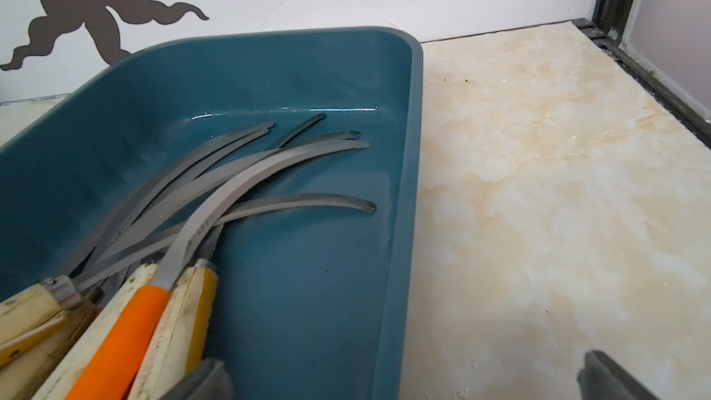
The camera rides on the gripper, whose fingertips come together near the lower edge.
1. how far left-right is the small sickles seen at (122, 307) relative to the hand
With respect to the gripper tips, the lateral displacement of the small sickles seen at (122, 307) is 14.0 centimeters left.
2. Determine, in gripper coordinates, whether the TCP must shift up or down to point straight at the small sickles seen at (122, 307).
For pointing at the small sickles seen at (122, 307), the required vertical shift in the tool frame is down.
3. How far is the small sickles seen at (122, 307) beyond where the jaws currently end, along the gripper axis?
The forward offset of the small sickles seen at (122, 307) from the gripper's fingertips along the gripper's axis is 6.8 centimeters.
